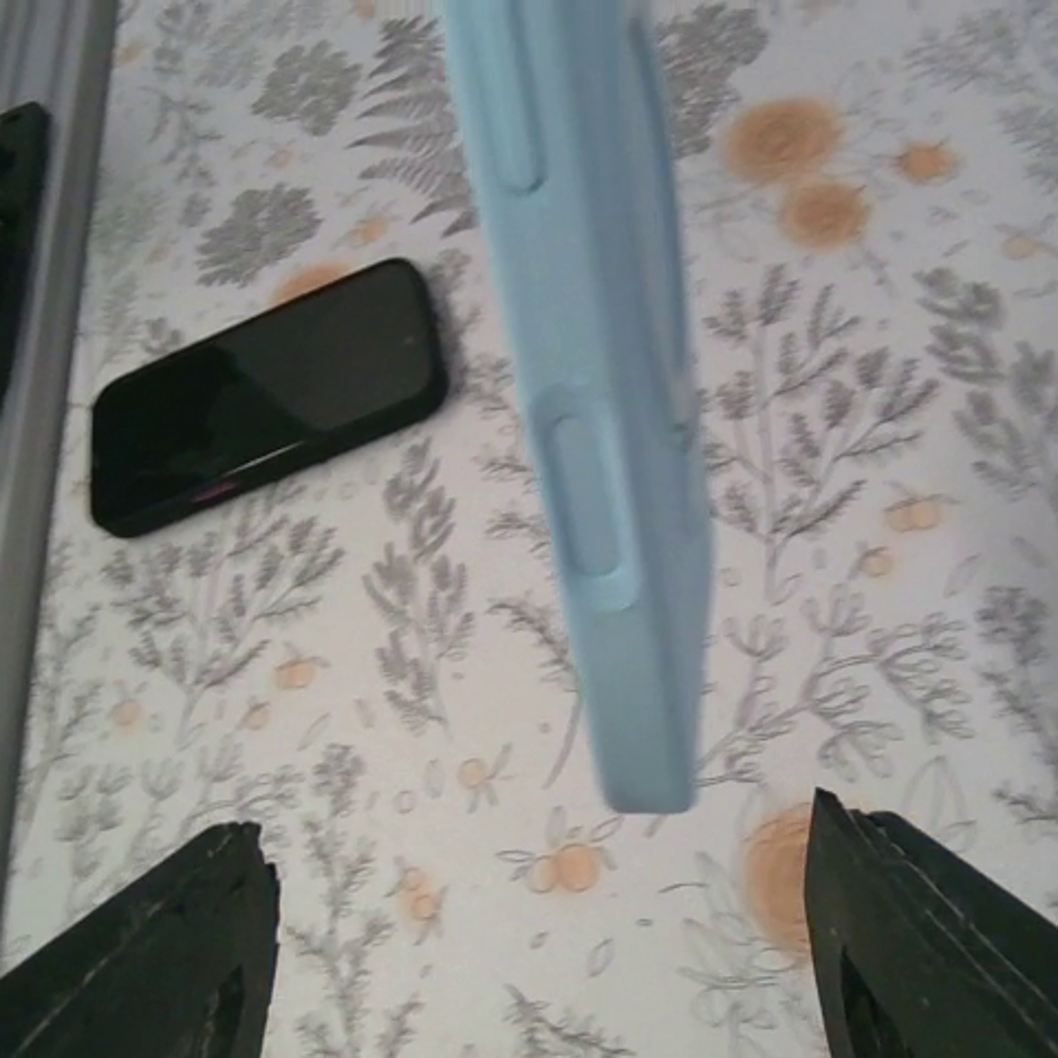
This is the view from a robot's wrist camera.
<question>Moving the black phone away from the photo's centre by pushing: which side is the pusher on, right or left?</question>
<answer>Right.</answer>
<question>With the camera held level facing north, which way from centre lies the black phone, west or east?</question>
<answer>West.</answer>
